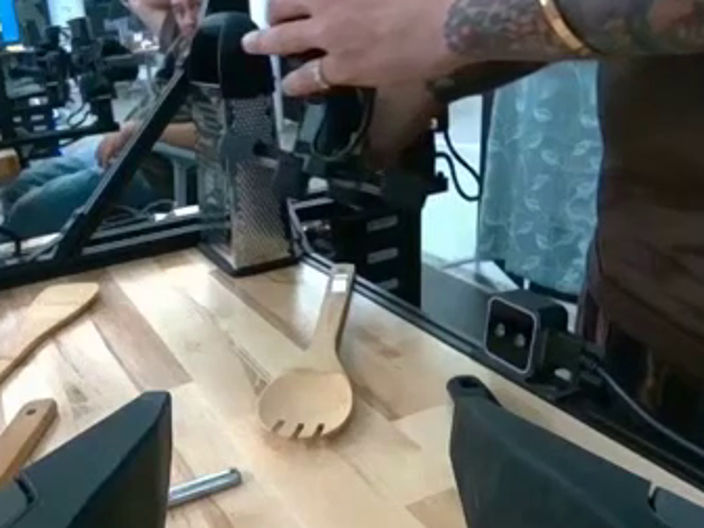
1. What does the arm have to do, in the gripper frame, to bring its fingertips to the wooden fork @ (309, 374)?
Right 24 mm, down 143 mm, forward 341 mm
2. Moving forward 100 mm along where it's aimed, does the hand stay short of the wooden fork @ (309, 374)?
Yes
